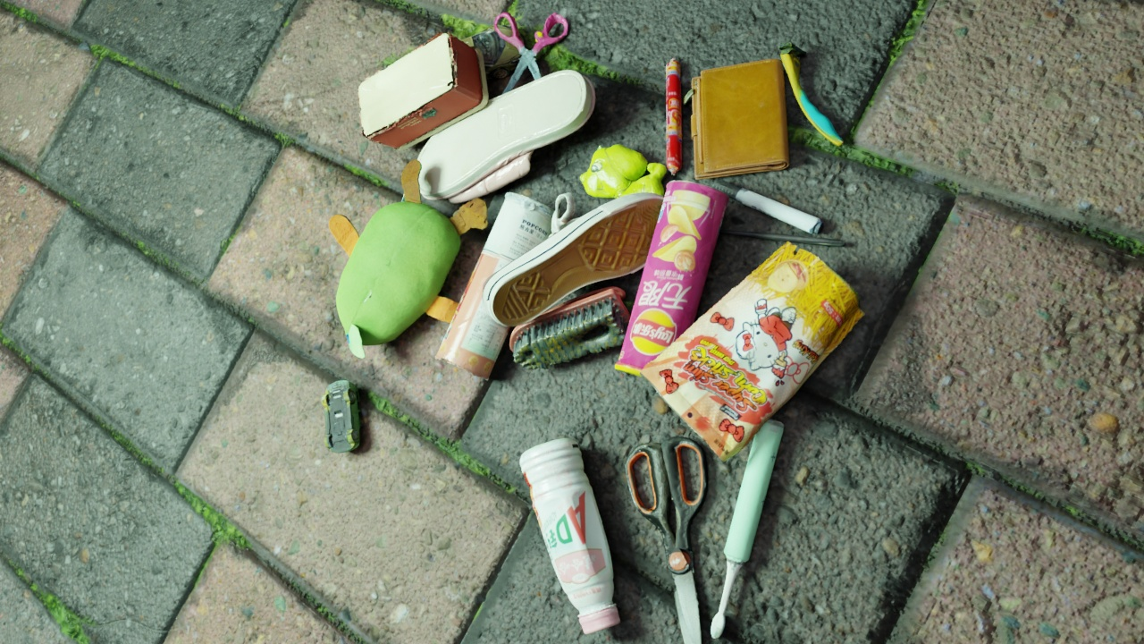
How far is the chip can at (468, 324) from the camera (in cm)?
97.3
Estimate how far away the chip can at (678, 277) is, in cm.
87.9
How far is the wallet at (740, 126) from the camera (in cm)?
92.8
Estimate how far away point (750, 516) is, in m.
0.81
